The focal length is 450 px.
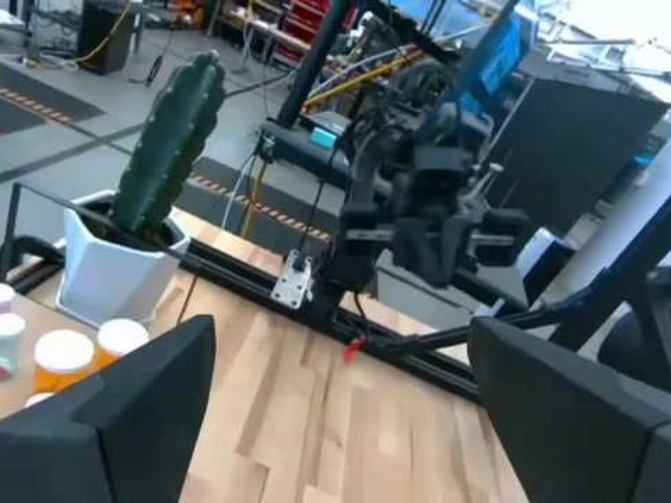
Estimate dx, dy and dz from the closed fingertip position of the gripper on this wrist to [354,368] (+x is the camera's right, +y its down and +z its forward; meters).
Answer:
(0.026, 0.163, 0.604)

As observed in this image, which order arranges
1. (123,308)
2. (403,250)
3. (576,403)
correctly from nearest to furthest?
1. (576,403)
2. (403,250)
3. (123,308)

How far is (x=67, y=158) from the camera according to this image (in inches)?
96.45

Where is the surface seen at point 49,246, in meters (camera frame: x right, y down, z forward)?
(-0.393, -0.007, 0.592)

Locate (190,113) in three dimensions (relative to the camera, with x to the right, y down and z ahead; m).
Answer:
(-0.194, -0.184, 0.593)

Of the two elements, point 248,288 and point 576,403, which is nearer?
point 576,403

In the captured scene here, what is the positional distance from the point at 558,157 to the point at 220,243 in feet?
9.426

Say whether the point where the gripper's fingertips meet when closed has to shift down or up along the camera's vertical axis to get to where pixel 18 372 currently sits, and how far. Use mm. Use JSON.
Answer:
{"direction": "down", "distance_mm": 108}

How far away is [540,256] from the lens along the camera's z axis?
201.5cm

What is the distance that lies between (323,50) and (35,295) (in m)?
1.120

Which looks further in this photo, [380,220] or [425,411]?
[425,411]

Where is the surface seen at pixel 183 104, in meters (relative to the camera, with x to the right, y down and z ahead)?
(-0.203, -0.197, 0.593)

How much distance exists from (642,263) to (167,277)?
67.2cm

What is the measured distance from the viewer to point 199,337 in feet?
0.300

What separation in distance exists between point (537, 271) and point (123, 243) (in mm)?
1842

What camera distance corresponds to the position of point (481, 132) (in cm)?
50.3

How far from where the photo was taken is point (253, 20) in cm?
437.7

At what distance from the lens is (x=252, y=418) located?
1.782 ft

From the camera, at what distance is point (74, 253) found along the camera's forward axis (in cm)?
58.8

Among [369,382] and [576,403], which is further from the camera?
[369,382]

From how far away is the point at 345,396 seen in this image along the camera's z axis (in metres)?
0.653

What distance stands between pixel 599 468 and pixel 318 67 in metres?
1.470

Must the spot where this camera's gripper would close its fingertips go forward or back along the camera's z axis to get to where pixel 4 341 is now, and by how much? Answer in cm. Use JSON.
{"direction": "forward", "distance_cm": 31.8}

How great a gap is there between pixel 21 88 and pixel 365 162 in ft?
10.609

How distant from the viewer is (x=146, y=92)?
3937 millimetres

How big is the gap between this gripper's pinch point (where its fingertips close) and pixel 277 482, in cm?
44.8

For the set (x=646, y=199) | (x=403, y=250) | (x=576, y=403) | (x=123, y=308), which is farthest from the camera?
(x=646, y=199)
